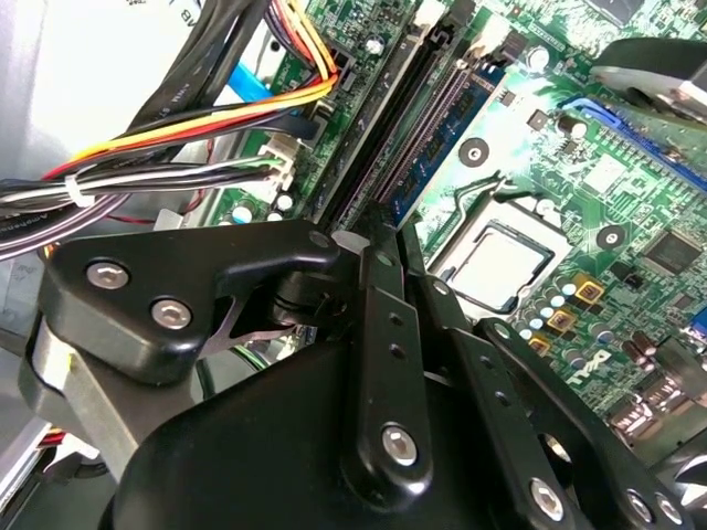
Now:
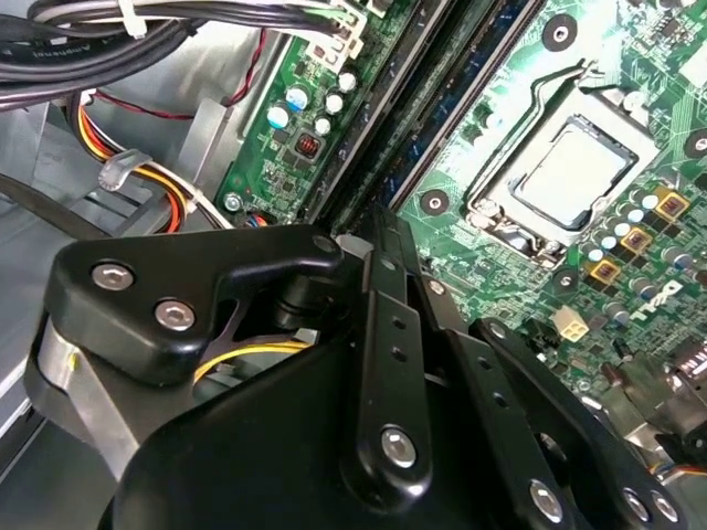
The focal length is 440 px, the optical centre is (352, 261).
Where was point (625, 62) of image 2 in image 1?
[535, 174]
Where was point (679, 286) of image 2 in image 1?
[608, 354]
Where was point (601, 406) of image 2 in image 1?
hidden
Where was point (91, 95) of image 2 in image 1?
hidden
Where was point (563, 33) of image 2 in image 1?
[477, 153]
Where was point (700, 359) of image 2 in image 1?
[633, 417]
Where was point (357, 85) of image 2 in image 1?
[295, 202]
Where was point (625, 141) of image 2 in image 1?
[541, 240]
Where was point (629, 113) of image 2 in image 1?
[542, 216]
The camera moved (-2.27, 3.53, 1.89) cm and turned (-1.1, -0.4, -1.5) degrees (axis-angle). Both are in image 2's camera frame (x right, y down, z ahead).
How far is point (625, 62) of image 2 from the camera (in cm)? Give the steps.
Same point in image 1: (535, 174)
Lens distortion: small
Corrected for the turn = (535, 174) rotated by (1.1, 0.4, 1.5) degrees = (542, 170)
Parallax in y = 170 - 62 = 108 px
Pixels from centre = 170 - 261 = -91 px
Depth = (focal length · move down - pixels from centre · move ahead) / parallax = (440 · 3.53 - (-91) · 1.89) / 108 = (1553.2 - (-171.99)) / 108 = 1725.19 / 108 = 16.0 cm
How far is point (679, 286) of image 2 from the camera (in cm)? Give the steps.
Same point in image 1: (608, 354)
Lens distortion: small
Corrected for the turn = (608, 354) rotated by (1.1, 0.4, 1.5) degrees = (609, 352)
Parallax in x = 609 - 679 = -70 px
Pixels from centre = 609 - 352 = 257 px
Depth = (focal length · move right - pixels from centre · move ahead) / parallax = (440 · (-2.27) - 257 · 1.89) / (-70) = (-998.8 - 485.73) / (-70) = -1484.53 / (-70) = 21.2 cm
